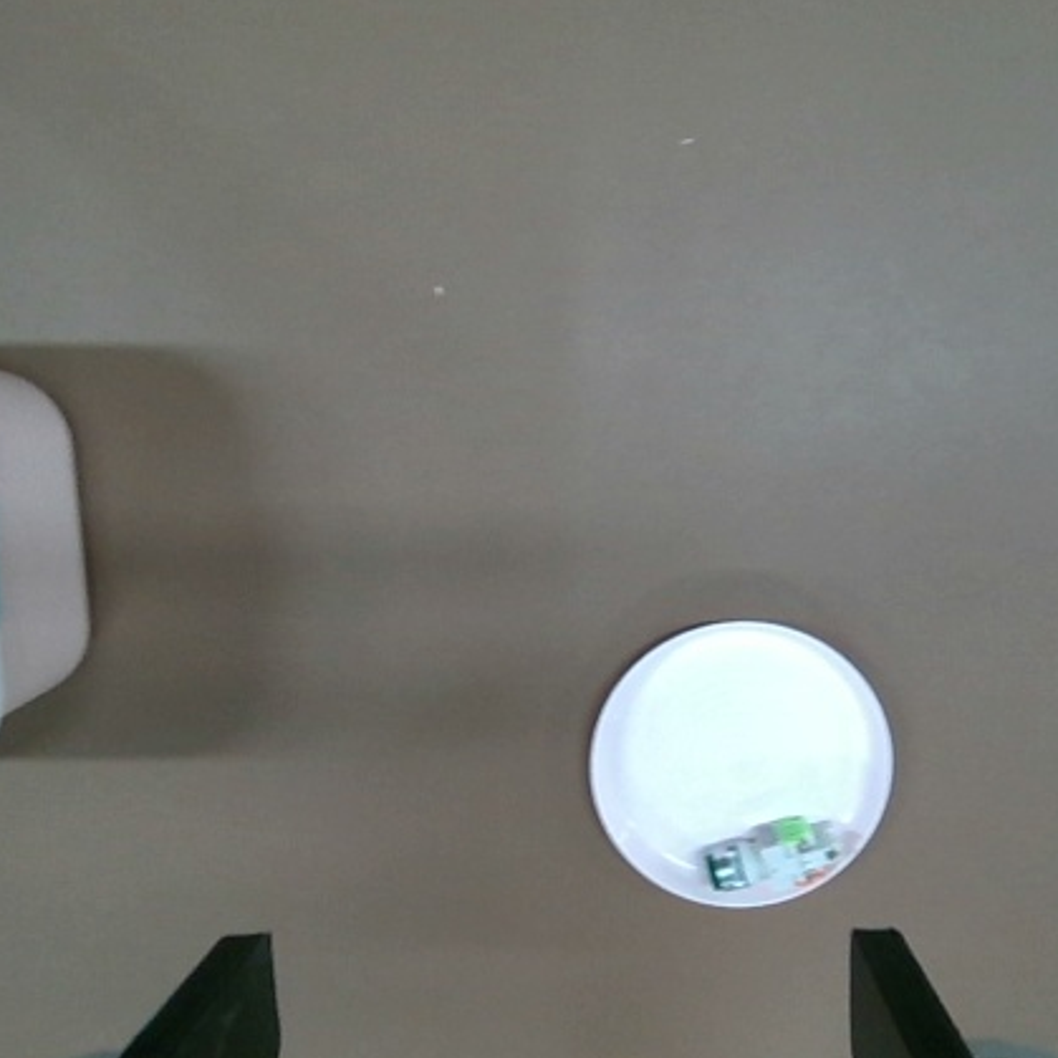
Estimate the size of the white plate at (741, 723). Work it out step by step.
Physical size ≈ 18.7 cm
Opposite edges: (592, 763), (892, 763)
Size in the image = 892 - 592 = 300 px
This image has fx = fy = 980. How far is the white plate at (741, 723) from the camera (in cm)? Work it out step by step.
Distance from the camera = focal length * physical size / size in the image = 980 * 18.7 / 300 = 61.1 cm
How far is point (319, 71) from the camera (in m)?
0.556
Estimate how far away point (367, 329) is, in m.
0.580
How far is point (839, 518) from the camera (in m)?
0.594
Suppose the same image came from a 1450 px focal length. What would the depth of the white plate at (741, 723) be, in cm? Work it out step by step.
Distance from the camera = focal length * physical size / size in the image = 1450 * 18.7 / 300 = 90.4 cm
